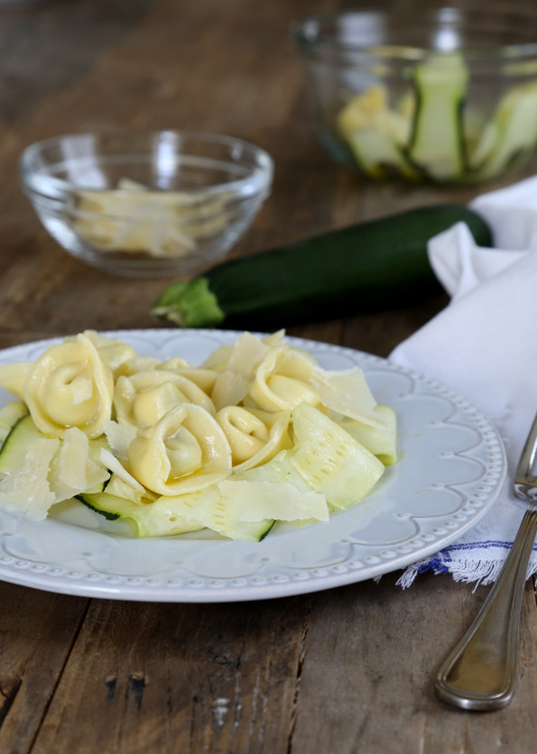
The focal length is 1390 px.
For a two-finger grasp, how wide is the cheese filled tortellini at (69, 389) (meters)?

It's about 0.040 m across.

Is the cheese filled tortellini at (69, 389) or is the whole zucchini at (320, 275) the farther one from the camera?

Farther: the whole zucchini

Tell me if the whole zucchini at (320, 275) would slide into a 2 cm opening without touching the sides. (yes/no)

no

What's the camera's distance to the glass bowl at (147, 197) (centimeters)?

Approximately 72.8 cm.

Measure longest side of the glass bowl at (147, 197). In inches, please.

Somewhere around 5.0 in.

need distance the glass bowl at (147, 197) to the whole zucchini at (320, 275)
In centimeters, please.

Best guess: 10.2 cm.

